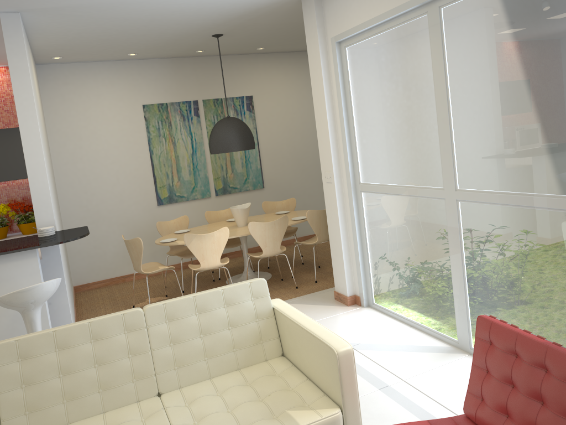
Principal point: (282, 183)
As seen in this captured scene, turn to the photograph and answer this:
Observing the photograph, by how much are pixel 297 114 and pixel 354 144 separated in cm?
353

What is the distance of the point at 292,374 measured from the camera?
284cm

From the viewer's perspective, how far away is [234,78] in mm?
7737

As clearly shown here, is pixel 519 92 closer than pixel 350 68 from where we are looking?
Yes

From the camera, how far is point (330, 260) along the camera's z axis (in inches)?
273

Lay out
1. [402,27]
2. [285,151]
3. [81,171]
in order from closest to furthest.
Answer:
[402,27], [81,171], [285,151]

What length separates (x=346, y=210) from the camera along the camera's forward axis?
501cm

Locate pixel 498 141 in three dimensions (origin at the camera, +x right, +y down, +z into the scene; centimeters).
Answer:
(142, -28, 321)

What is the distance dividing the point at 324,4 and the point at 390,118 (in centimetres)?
143

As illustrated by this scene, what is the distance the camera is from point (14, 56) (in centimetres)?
433

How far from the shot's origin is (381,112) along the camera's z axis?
4.32 meters

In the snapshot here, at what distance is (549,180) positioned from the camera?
9.55 ft

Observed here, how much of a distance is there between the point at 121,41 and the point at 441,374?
4989mm

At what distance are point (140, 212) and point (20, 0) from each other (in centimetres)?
371

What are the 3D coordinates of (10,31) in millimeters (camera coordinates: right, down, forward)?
(-2397, -1339, 4308)

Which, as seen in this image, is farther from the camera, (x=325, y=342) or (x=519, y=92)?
(x=519, y=92)

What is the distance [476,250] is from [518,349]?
1.42 meters

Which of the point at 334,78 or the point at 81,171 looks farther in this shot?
the point at 81,171

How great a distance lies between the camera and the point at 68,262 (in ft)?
22.2

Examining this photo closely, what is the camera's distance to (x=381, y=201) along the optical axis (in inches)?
179

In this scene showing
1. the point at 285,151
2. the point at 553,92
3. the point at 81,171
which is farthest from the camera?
the point at 285,151

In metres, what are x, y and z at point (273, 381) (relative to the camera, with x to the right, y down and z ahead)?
(-0.06, 1.13, 2.78)

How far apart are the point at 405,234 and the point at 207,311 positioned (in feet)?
6.64
